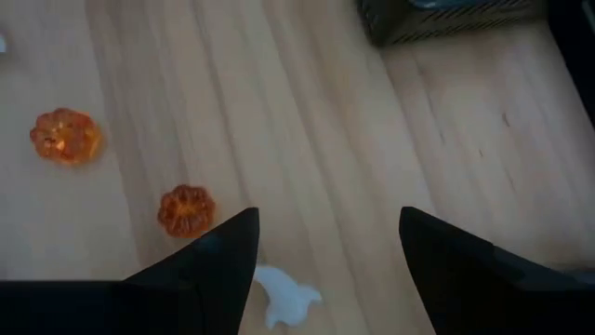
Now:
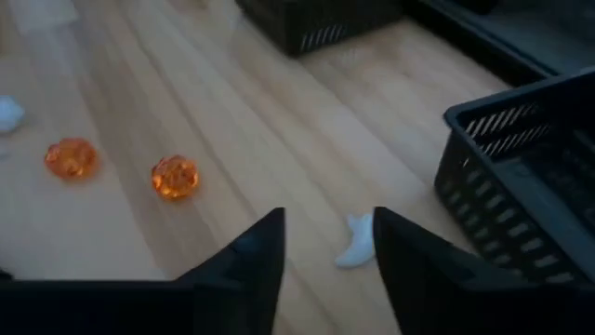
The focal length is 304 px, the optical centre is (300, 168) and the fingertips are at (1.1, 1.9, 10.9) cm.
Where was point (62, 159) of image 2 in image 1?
[55, 140]
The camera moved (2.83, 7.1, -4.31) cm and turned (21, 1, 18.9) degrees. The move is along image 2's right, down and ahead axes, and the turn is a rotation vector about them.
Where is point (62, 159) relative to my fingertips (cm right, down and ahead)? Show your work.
In image 1: (55, 140)
Lens distortion: small
Without the rotation = (55, 140) rotated by (-21, -1, -18.9) degrees = (48, 345)
Shift in y = 345 - 159 = 186 px
Pixels from centre = 345 - 168 = 177 px
Depth = (focal length · move down - pixels from centre · move ahead) / shift = (304 · 7.1 - 177 · (-4.31)) / 186 = (2158.4 - (-762.87)) / 186 = 2921.27 / 186 = 15.7 cm
Right of the camera ≈ -12.5 cm
Down from the camera ≈ -0.5 cm
From the fingertips = (right, down, depth) - fingertips = (-12.5, -0.5, 15.7) - (1.1, 1.9, 10.9) = (-13.6, -2.4, 4.8) cm
If I closed now, would that point be between the fingertips? no
